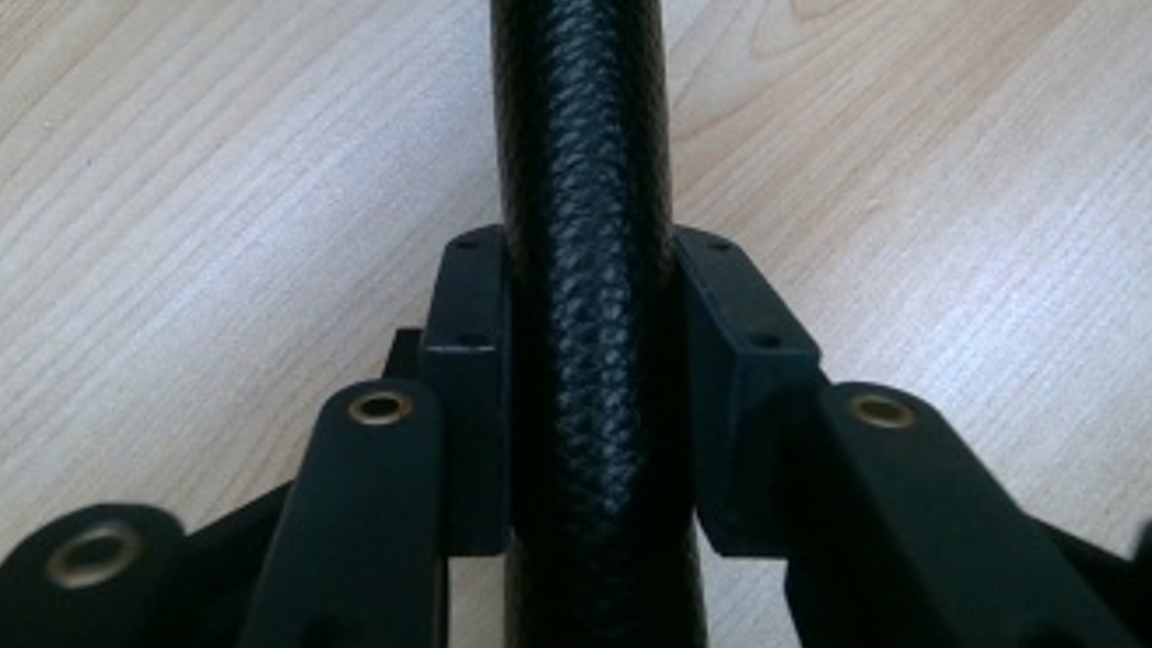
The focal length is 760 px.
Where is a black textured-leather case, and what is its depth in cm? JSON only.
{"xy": [600, 576], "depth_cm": 8.3}
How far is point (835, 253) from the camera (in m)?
0.172
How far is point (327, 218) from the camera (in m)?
0.177
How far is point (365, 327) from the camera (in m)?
0.171
